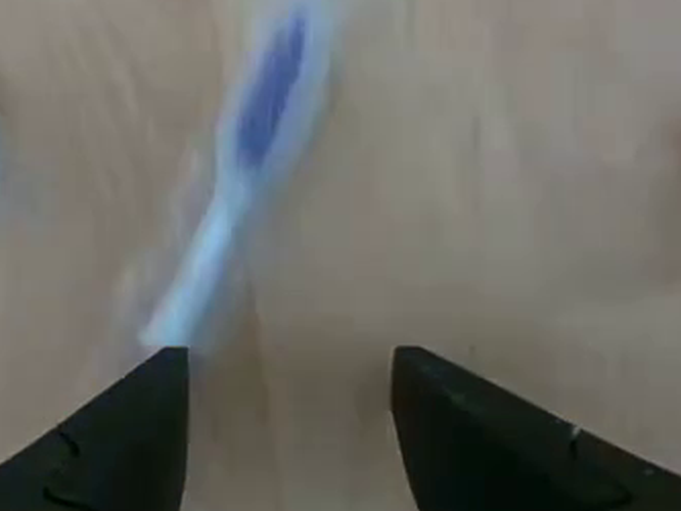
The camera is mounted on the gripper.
Query: Compute the depth of point (277, 211) in camera coordinates. Report lengths in millimeters. No need to be exact.
Result: 118mm
Query: Distance from camera to the purple toothbrush located at (228, 195): does it exceed 200mm? Yes or no?
Result: No
Query: Is point (577, 135) located more distant from the camera compared to point (430, 434)? Yes or no?
Result: Yes
Query: Is point (657, 211) less than 200mm from the camera? Yes or no?
Result: Yes
Query: What distance is there between the purple toothbrush located at (228, 195) and point (277, 211), in millimeters? No need to be exact.
Result: 9mm
Query: Could you tell me how far apart point (430, 434) and point (15, 309) really are, in millimeters? No need to be exact.
Result: 82mm
Query: What's the depth to point (27, 101), in millimeters? No need to be exact.
Result: 122mm
